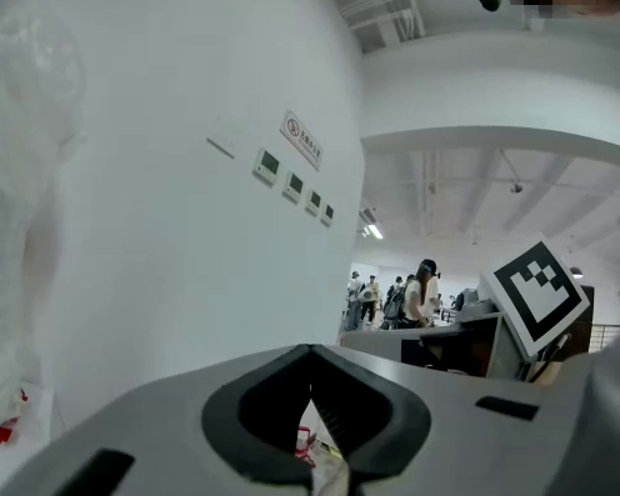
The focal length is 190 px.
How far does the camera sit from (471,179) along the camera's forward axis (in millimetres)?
2521

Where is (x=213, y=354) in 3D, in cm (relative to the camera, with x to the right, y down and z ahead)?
(-25.8, 28.4, 42.9)

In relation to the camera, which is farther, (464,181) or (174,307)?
(464,181)

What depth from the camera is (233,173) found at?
0.456 meters

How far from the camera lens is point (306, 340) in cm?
81.2

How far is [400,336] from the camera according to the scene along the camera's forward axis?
127 millimetres

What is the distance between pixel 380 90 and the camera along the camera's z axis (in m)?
1.209

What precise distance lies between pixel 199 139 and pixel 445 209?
461.0cm

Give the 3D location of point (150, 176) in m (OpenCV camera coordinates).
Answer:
(-0.314, -0.144, 0.295)

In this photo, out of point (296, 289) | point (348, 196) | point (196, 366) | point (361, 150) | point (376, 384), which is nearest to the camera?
point (376, 384)

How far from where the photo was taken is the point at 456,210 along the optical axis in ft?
11.423

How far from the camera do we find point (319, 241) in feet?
2.729

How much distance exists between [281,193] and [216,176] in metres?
0.237

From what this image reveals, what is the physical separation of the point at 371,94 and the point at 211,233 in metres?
1.629

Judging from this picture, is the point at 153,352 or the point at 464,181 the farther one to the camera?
the point at 464,181

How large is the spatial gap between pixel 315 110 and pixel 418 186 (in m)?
3.314

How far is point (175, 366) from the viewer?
1.122 ft

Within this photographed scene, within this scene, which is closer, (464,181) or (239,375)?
(239,375)

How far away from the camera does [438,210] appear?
377.4 centimetres

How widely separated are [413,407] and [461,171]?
369.6cm

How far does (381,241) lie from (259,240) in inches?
211.41

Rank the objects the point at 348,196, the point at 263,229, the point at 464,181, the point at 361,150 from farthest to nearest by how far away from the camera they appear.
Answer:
1. the point at 464,181
2. the point at 361,150
3. the point at 348,196
4. the point at 263,229

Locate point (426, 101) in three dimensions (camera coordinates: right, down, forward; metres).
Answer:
(0.793, -0.996, 0.983)
